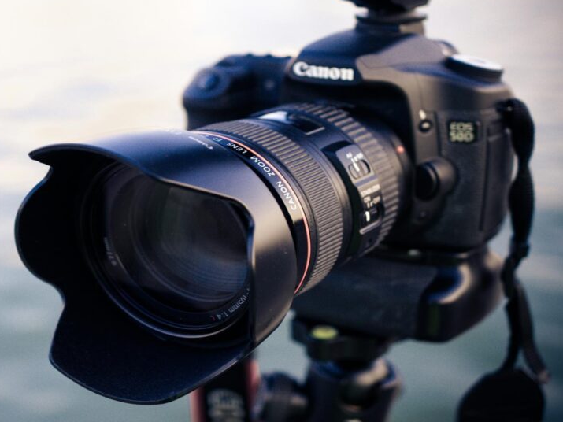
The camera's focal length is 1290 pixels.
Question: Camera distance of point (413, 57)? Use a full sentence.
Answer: From the lens, point (413, 57) is about 59.3 cm away.

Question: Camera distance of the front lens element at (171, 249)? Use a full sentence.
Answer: From the lens, the front lens element at (171, 249) is about 52.9 cm away.

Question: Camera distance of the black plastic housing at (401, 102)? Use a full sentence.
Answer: From the lens, the black plastic housing at (401, 102) is about 58.7 cm away.

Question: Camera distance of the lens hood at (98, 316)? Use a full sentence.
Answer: From the lens, the lens hood at (98, 316) is about 51.9 cm away.

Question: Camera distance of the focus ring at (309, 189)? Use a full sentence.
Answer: From the lens, the focus ring at (309, 189) is about 50.3 cm away.

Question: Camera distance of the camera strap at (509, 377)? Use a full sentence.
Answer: From the lens, the camera strap at (509, 377) is about 64.2 cm away.

